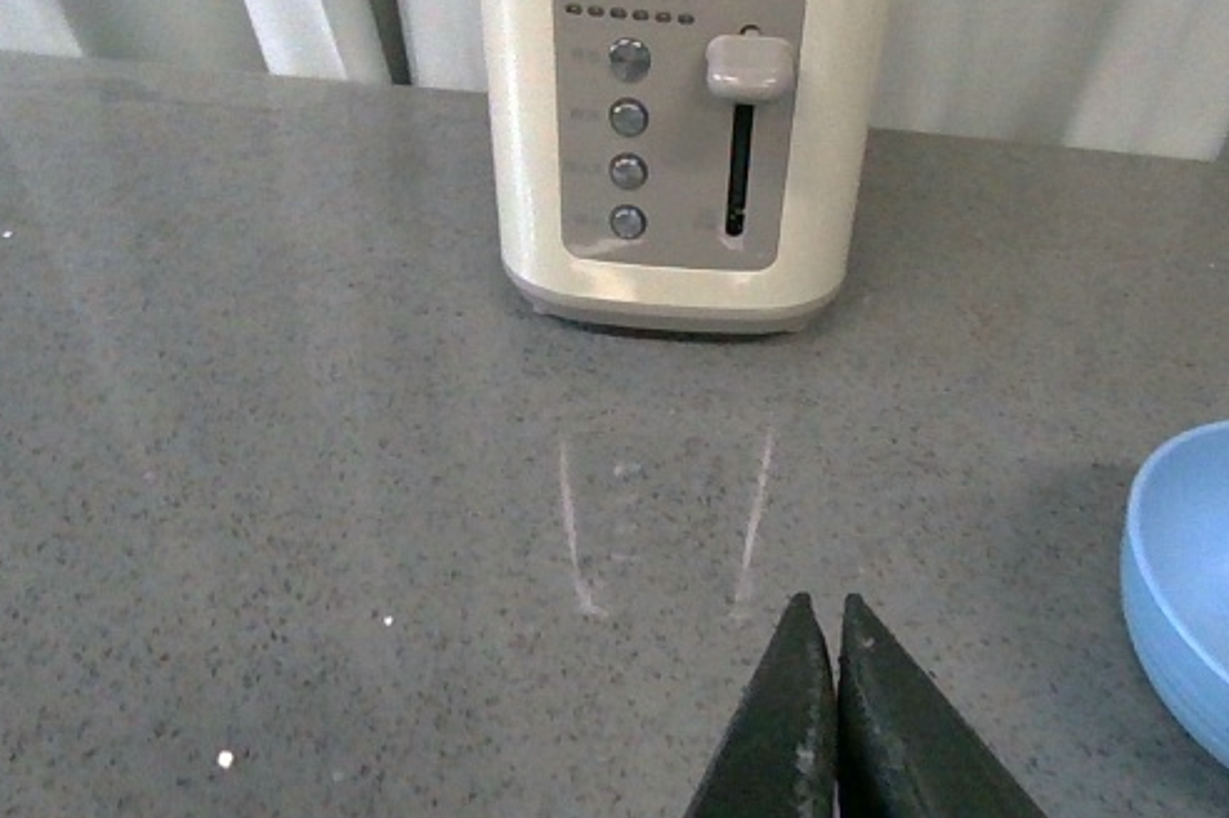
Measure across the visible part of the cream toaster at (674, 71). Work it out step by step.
True size ≈ 14.4 cm
Edge pixels: (487, 71), (876, 71)
Size in the image = 876 - 487 = 389 px
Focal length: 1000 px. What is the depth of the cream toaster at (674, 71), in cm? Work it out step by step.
Depth = focal length · true size / size in the image = 1000 · 14.4 / 389 = 37.0 cm
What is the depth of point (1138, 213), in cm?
60.1
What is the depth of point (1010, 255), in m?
0.55
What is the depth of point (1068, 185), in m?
0.63
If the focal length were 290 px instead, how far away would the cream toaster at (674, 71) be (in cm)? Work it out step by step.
Depth = focal length · true size / size in the image = 290 · 14.4 / 389 = 10.7 cm
